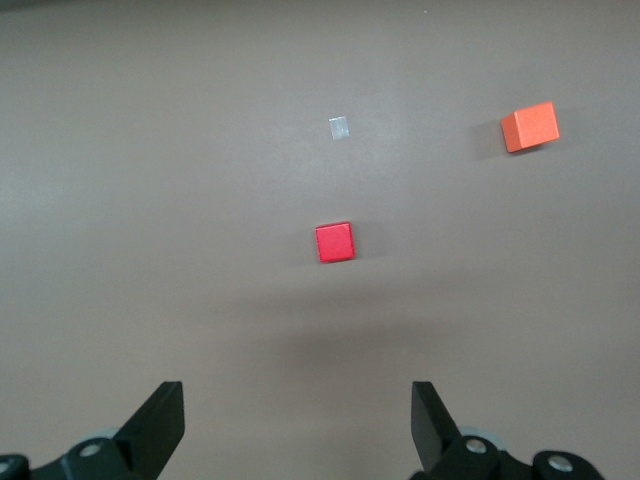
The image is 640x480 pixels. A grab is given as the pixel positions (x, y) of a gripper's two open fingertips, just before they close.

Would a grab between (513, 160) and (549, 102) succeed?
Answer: Yes

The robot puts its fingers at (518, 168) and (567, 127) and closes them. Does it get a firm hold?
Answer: No

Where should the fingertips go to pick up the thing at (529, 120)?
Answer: [[512, 102], [540, 154]]

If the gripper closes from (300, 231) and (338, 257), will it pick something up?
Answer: No

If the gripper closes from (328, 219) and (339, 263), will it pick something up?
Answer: Yes

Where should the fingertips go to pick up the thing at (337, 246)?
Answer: [[311, 245], [358, 237]]

